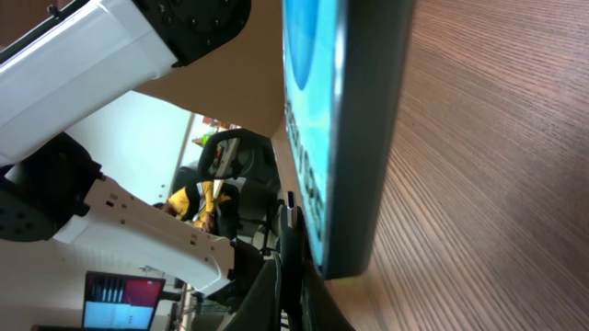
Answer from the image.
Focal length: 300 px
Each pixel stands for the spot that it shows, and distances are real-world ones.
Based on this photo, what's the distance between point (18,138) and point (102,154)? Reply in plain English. My estimate is 216.6 cm.
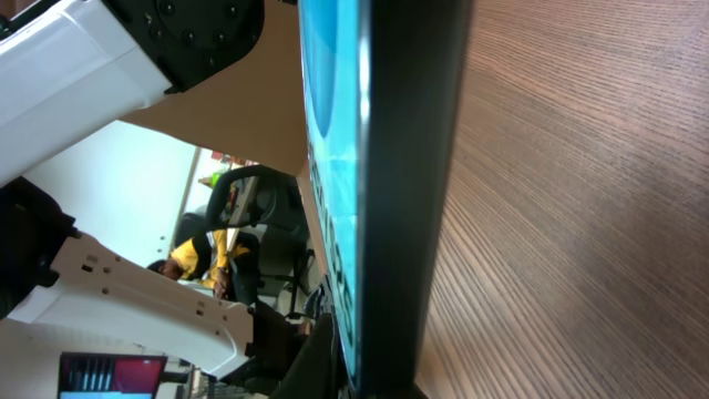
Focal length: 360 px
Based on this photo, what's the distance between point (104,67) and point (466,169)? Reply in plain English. My estimate is 30.7 cm.
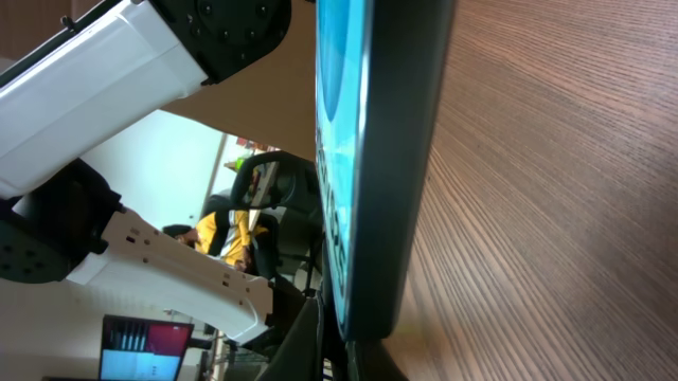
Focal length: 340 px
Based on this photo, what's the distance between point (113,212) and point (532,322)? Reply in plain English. My estimate is 36.8 cm.
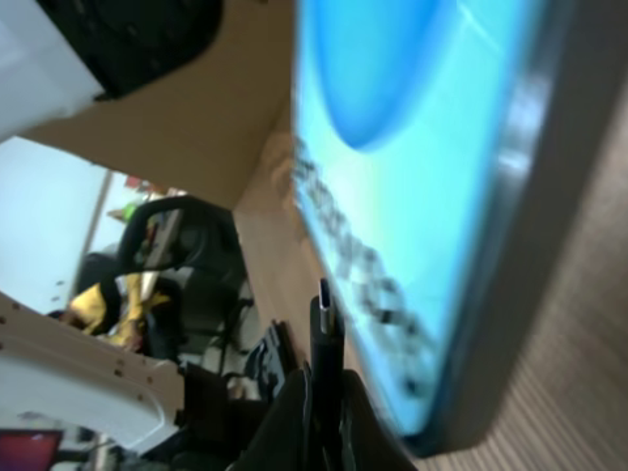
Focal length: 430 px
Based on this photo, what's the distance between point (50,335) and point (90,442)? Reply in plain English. My estimate is 131.3 cm.
